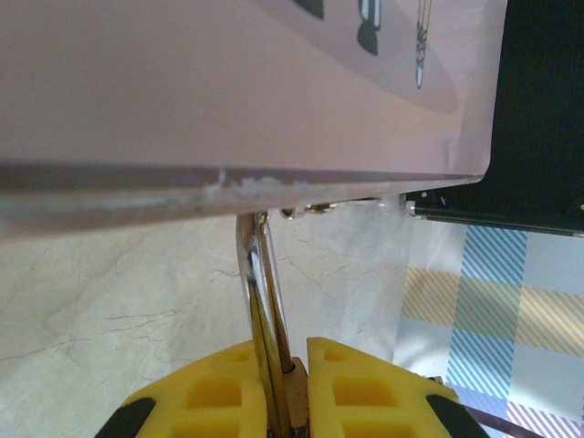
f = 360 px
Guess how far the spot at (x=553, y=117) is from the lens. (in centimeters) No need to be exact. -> around 39 cm
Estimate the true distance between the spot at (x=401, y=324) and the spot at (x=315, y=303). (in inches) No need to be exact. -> around 16 in
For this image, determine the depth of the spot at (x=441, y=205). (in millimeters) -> around 437 mm
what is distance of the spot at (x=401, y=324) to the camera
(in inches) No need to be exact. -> around 25 in
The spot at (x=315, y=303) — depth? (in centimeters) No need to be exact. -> around 27 cm
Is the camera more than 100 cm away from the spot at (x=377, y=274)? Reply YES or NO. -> NO
